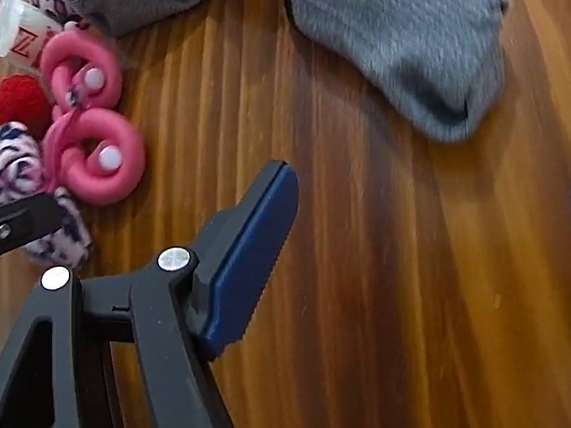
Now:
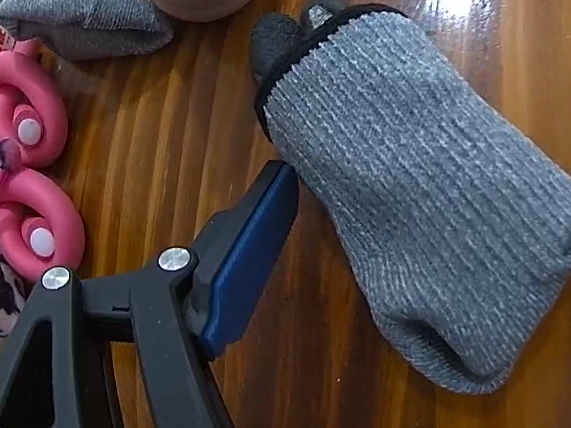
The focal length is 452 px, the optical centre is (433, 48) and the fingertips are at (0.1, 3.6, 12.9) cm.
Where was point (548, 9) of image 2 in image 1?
out of view
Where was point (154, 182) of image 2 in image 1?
[202, 94]
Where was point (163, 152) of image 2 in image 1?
[207, 72]
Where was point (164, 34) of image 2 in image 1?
out of view
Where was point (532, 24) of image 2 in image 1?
out of view
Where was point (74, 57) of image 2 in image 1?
[122, 29]
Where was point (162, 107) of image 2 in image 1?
[202, 43]
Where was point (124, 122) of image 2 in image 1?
[172, 61]
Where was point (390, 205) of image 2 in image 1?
[378, 2]
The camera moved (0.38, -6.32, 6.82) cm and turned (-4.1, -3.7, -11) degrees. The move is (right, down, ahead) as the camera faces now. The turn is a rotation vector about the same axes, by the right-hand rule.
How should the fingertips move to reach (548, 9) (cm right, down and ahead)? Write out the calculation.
Match in image 1: out of view, so can't triangulate
Estimated depth ≈ 15.9 cm
Right of the camera ≈ 4.2 cm
Down from the camera ≈ -1.4 cm
From the fingertips = (right, down, depth) - fingertips = (4.2, -1.4, 15.9) - (0.1, 3.6, 12.9) = (4.1, -5.0, 3.0) cm
Between the fingers? no
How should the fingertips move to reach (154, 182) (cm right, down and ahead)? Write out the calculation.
Match in image 1: (202, 94)
Lens distortion: too large to triangulate
Estimated depth ≈ 14.0 cm
Right of the camera ≈ -10.4 cm
Down from the camera ≈ 5.0 cm
From the fingertips = (right, down, depth) - fingertips = (-10.4, 5.0, 14.0) - (0.1, 3.6, 12.9) = (-10.5, 1.4, 1.1) cm
Between the fingers? no
